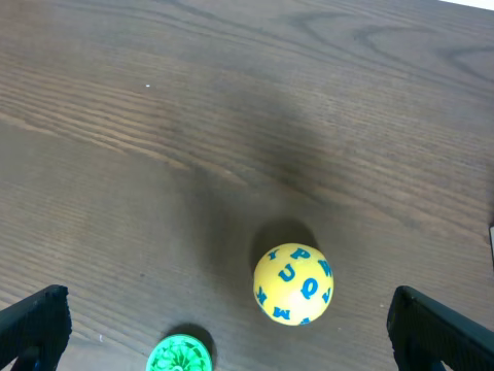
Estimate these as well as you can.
**If I want to set a napkin beside the small green toy at column 179, row 355 on the side facing the yellow ball at column 294, row 281, which side of the small green toy at column 179, row 355 is that in the image, right or left?**
right

**In a mirror-image copy of this photo, is the small green toy at column 179, row 355 to the left or right of the yellow ball at column 294, row 281?**
right

